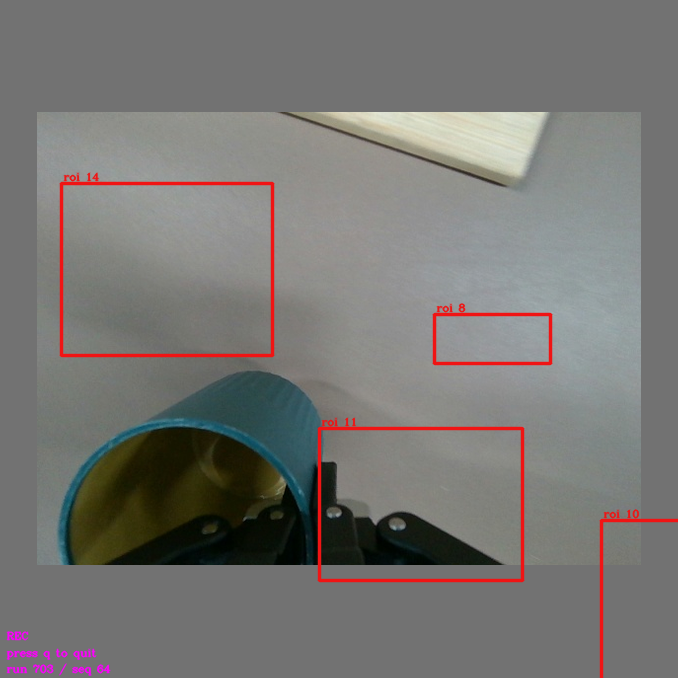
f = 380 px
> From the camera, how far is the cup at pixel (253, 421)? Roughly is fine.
About 13cm.
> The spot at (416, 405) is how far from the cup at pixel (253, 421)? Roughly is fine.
About 14cm.
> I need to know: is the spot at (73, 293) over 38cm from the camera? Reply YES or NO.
NO.
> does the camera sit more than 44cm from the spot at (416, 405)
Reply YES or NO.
NO.
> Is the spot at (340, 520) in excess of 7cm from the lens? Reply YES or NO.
YES.
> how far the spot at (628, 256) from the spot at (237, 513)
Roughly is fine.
About 28cm.
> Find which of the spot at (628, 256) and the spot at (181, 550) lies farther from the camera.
The spot at (628, 256).
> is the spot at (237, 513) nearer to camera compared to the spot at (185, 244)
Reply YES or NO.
YES.
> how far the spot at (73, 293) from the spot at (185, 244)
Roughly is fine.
About 8cm.
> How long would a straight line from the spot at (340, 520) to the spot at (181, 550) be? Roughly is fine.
About 4cm.
